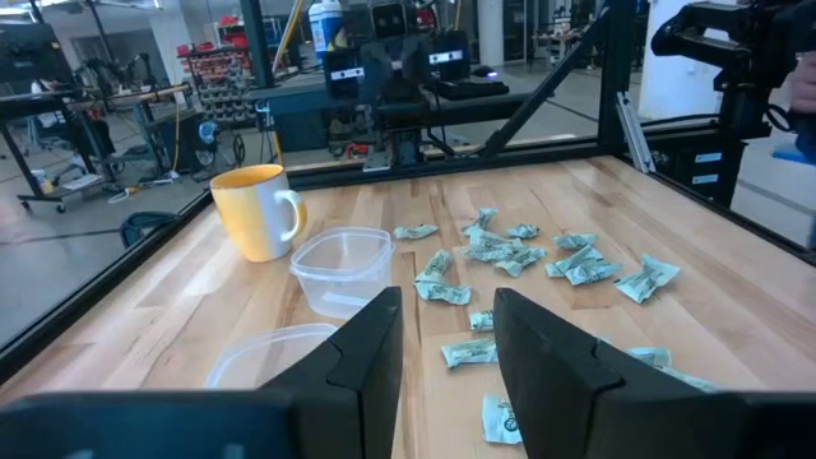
If the hand sits mid-frame, which side of it, left or right, has less room to spare because of the cup?
Answer:
left
Measuring horizontal pixel position from the image's left edge, is the green-and-white packet @ x=474, y=351 nearer to that edge than the cup?
Answer:
no
Cropping in from just one edge, from which edge, bottom or top, would the green-and-white packet @ x=474, y=351 survive longer than the cup?
Answer:
top
Viewing this photo on a small screen that starts at the top and scrolls down, which of the green-and-white packet @ x=474, y=351 or the cup comes into view last?
Answer:
the green-and-white packet
